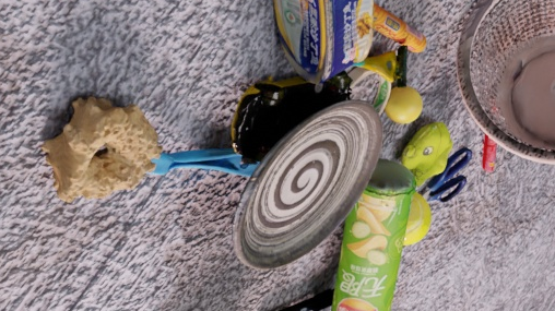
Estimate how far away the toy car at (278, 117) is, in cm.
88.7
